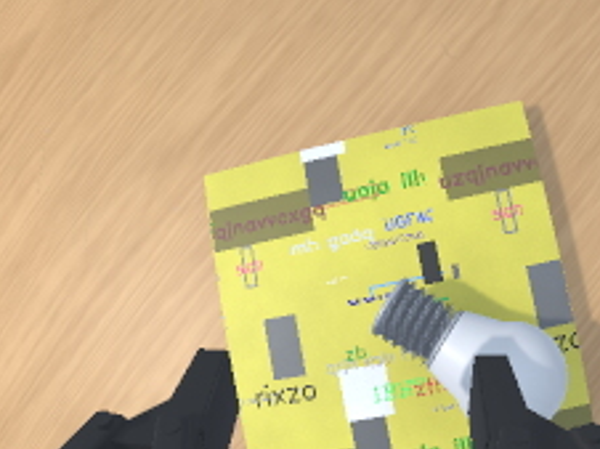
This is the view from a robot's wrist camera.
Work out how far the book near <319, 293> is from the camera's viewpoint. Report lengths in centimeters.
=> Around 26.4 centimetres.
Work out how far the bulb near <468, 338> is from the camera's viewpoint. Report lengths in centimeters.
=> Around 20.9 centimetres.
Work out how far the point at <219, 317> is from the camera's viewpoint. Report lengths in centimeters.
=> Around 28.9 centimetres.
